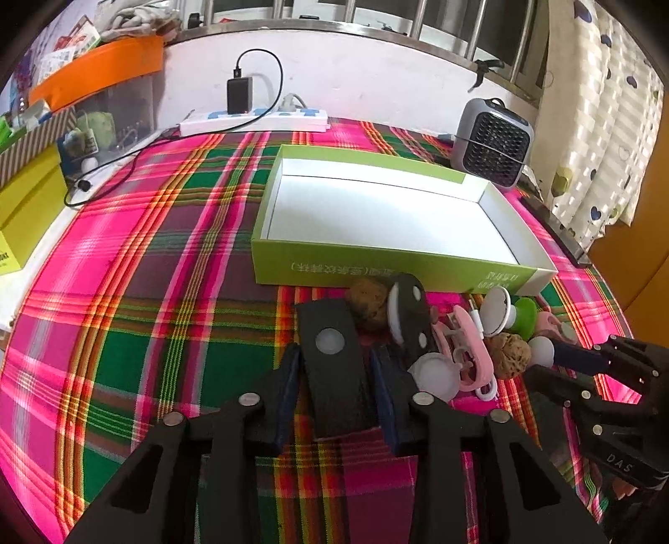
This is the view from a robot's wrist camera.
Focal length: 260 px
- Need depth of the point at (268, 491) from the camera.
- 8.4cm
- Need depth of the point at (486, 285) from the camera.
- 16.4cm
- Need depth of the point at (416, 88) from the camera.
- 40.9cm
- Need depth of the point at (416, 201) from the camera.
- 24.7cm
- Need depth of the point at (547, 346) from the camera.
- 12.7cm
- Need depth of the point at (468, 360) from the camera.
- 12.3cm
